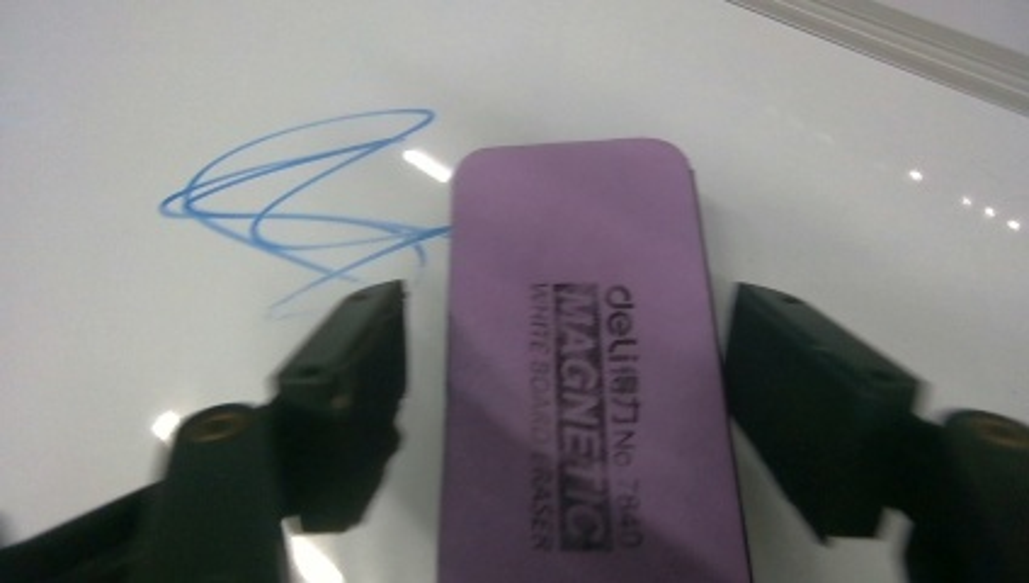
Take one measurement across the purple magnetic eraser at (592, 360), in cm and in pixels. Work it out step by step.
True size ≈ 4.4 cm
Edges: (450, 360), (719, 360)
Size in pixels = 719 − 450 = 269 px
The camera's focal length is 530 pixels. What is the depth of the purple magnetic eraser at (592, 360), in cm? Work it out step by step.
Depth = focal length × true size / size in pixels = 530 × 4.4 / 269 = 8.7 cm
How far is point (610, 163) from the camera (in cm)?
10.2
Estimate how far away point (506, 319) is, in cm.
10.1
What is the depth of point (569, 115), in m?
0.149
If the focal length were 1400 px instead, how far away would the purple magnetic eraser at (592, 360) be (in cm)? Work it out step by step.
Depth = focal length × true size / size in pixels = 1400 × 4.4 / 269 = 22.9 cm
